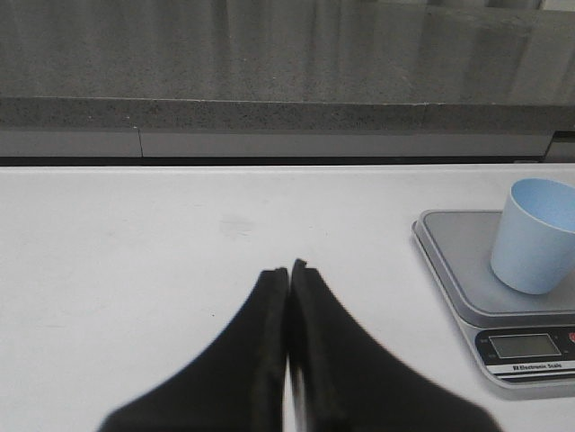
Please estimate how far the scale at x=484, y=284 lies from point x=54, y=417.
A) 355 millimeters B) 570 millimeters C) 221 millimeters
A
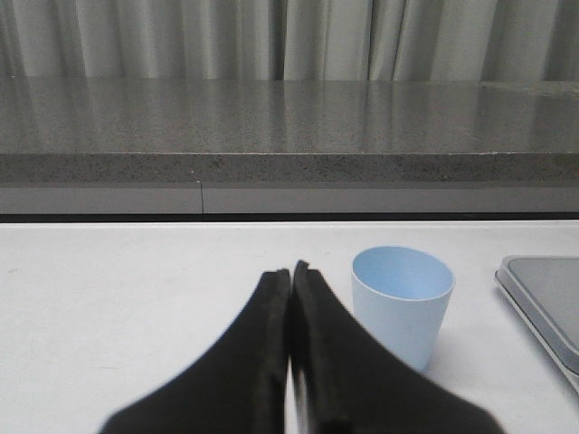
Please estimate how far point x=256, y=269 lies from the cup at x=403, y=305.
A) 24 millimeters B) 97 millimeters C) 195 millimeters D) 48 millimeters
C
